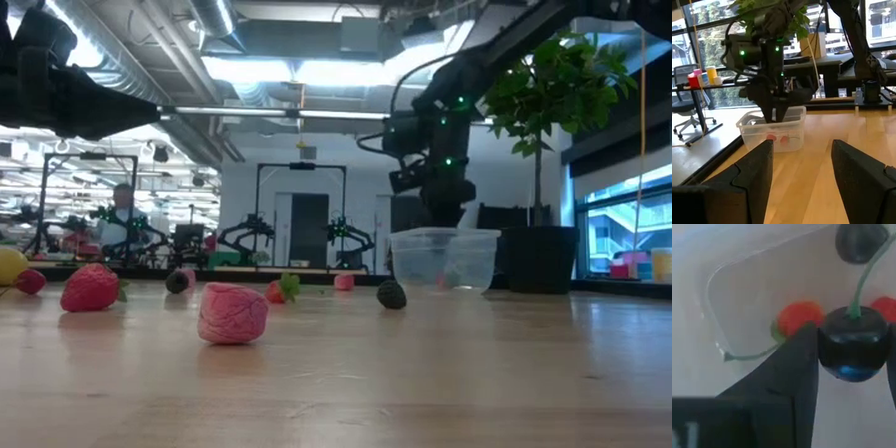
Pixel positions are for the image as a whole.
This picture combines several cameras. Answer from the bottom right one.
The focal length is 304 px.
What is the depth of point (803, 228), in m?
0.148
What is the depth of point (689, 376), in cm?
16.4
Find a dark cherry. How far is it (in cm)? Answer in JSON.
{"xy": [852, 343], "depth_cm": 9.8}
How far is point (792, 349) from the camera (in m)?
0.084
